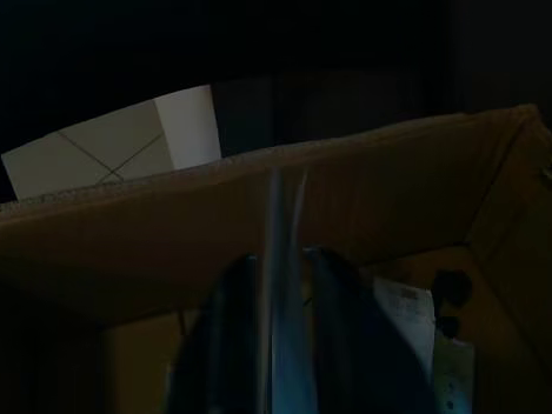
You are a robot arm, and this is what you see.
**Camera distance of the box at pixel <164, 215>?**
That's 0.280 metres.

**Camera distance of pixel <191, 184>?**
That's 0.277 metres.

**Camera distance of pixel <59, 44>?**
That's 0.321 metres.

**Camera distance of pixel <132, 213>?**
That's 0.274 metres.

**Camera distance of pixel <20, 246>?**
That's 0.274 metres.

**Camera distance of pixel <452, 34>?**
That's 0.408 metres.

